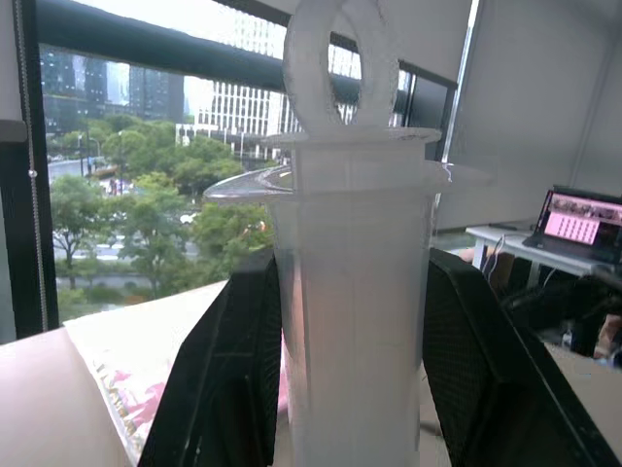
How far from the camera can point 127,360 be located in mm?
414

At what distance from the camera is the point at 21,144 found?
62.0cm

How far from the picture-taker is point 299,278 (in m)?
0.083

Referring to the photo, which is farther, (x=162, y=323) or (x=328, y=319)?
(x=162, y=323)

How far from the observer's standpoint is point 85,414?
1.179 feet

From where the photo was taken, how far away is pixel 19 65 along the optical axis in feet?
1.934

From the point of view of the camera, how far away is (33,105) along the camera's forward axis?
0.626 m

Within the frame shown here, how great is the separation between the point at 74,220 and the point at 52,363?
46.9 centimetres

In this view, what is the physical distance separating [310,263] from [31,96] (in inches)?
28.94

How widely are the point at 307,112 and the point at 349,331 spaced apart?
46 millimetres

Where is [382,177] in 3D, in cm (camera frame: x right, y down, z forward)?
(1.4, -1.1, 7.5)

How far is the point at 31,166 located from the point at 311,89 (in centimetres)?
74.2

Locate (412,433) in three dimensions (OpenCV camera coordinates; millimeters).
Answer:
(26, 51, 98)

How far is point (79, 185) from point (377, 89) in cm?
87.3

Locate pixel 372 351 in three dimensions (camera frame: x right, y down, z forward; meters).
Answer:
(0.014, 0.026, 0.086)

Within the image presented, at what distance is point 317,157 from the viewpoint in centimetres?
7.4

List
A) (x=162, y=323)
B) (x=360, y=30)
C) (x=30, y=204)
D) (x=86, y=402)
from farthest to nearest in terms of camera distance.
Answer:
(x=30, y=204)
(x=162, y=323)
(x=86, y=402)
(x=360, y=30)

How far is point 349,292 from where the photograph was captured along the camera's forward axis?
0.266 ft

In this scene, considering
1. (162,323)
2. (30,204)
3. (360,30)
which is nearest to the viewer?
(360,30)

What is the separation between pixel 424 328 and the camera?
0.291 ft

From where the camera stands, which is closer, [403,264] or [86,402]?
[403,264]
